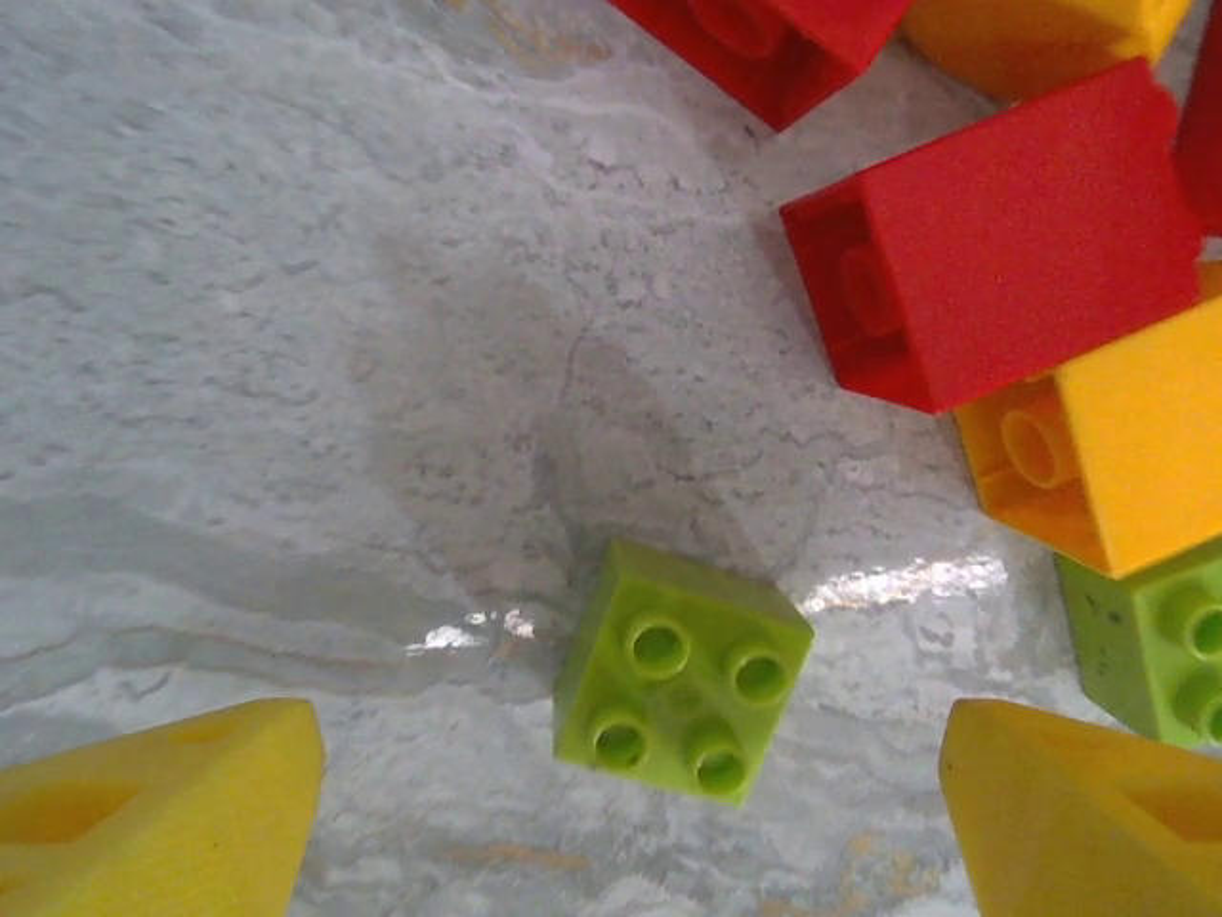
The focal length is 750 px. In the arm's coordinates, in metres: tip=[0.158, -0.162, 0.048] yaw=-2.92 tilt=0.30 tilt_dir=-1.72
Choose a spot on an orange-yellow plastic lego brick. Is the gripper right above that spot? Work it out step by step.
Orange-yellow plastic lego brick: at (1093, 457)
Where the gripper would land: (616, 675)
Gap right in the picture ≈ 0.061 m
Gap up in the picture ≈ 0.034 m
Picture right, in the arm's axes = (cos(yaw), sin(yaw)) = (cos(-2.92), sin(-2.92)) = (-0.976, -0.220)
Picture up, in the arm's axes = (-sin(yaw), cos(yaw)) = (0.220, -0.976)
Move = gap right × picture right + gap up × picture up = 0.061 × (-0.976, -0.220) + 0.034 × (0.220, -0.976) = (-0.052, -0.047) m
Goal = tip + move = (0.158, -0.162) + (-0.052, -0.047) = (0.106, -0.209) m
Length of the move = √((-0.052)² + (-0.047)²) = 0.070 m
Lined up (within 0.02 m)? 0.070 ≥ 0.02, so no
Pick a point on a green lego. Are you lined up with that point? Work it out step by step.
Green lego: at (676, 679)
Where the gripper would land: (616, 675)
Gap right in the picture ≈ 0.009 m
Gap up in the picture ≈ -0.001 m
Picture right, in the arm's axes = (cos(yaw), sin(yaw)) = (cos(-2.92), sin(-2.92)) = (-0.976, -0.220)
Picture up, in the arm's axes = (-sin(yaw), cos(yaw)) = (0.220, -0.976)
Move = gap right × picture right + gap up × picture up = 0.009 × (-0.976, -0.220) + (-0.001) × (0.220, -0.976) = (-0.009, -0.001) m
Goal = tip + move = (0.158, -0.162) + (-0.009, -0.001) = (0.149, -0.163) m
Length of the move = √((-0.009)² + (-0.001)²) = 0.009 m
Lined up (within 0.02 m)? 0.009 < 0.02, so yes
